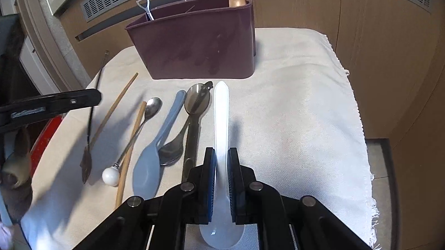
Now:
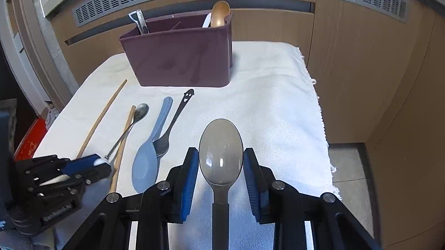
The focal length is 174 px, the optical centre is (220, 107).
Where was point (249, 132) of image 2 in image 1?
[278, 132]
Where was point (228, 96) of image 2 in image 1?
[252, 88]
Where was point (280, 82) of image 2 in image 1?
[311, 73]
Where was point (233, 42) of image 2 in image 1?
[256, 28]
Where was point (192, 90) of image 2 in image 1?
[210, 83]
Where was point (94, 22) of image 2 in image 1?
[103, 15]
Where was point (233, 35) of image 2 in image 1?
[255, 19]
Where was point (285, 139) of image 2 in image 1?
[321, 142]
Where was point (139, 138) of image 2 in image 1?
[147, 139]
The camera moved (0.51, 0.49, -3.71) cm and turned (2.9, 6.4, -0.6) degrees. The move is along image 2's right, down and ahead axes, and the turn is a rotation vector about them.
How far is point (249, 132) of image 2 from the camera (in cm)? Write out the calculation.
Same point in image 1: (278, 132)
Lens distortion: small
With the camera's turn undone = (278, 132) rotated by (-2.9, -6.4, 0.6) degrees = (257, 141)
Shift in y = 141 - 132 = 9 px, too small to triangulate
Estimated depth ≈ 20.5 cm
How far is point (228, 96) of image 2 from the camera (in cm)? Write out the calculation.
Same point in image 1: (252, 88)
Lens distortion: small
With the camera's turn undone = (252, 88) rotated by (-2.9, -6.4, 0.6) degrees = (232, 97)
Shift in x = 232 - 228 = 4 px, too small to triangulate
Estimated depth ≈ 26.0 cm
